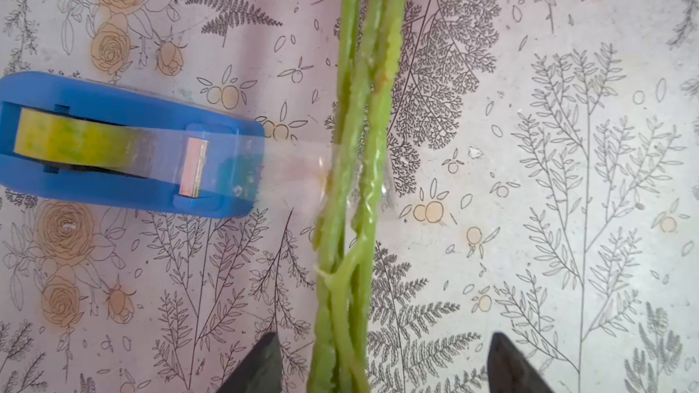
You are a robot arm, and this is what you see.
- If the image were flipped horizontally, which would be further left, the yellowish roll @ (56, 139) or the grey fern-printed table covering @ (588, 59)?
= the grey fern-printed table covering
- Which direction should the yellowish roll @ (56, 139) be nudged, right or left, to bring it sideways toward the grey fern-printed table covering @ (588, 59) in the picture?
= right
